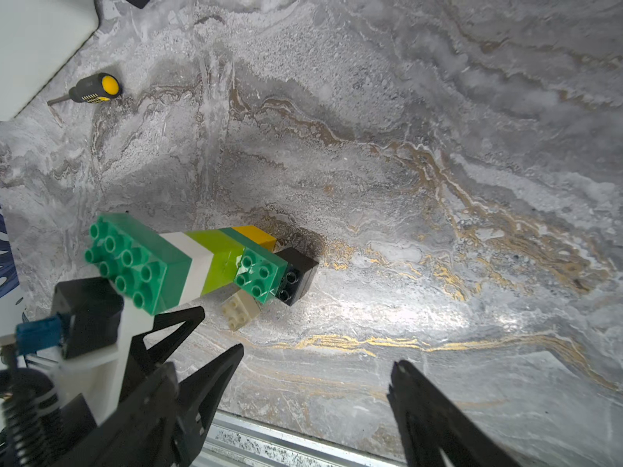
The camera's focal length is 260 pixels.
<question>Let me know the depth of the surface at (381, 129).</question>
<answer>It's about 0.21 m away.</answer>
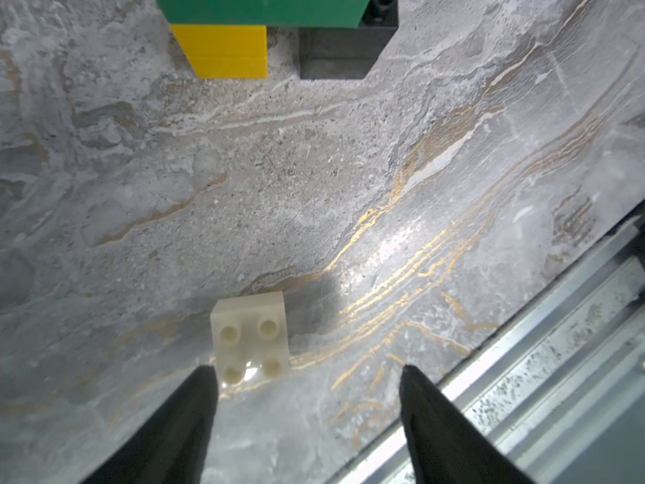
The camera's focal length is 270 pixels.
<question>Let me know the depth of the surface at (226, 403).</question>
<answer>It's about 0.14 m away.</answer>
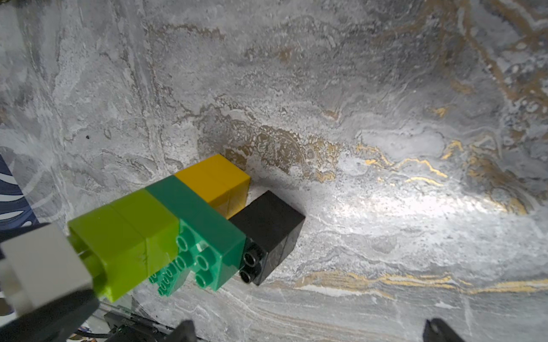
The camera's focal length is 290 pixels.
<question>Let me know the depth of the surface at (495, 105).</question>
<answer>It's about 0.10 m away.</answer>
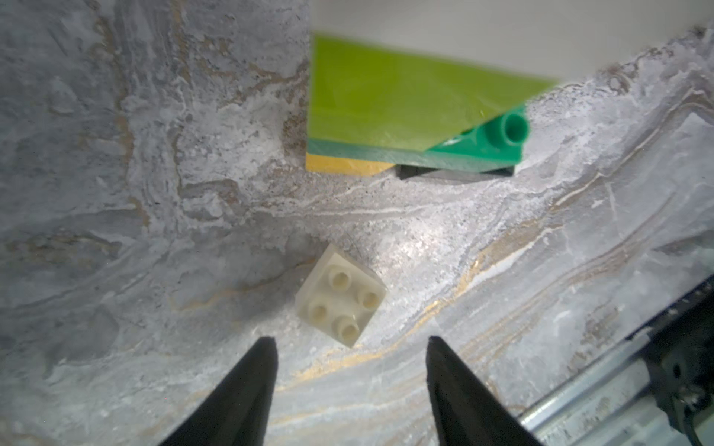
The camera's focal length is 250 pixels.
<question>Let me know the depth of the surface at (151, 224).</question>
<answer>It's about 0.11 m away.</answer>
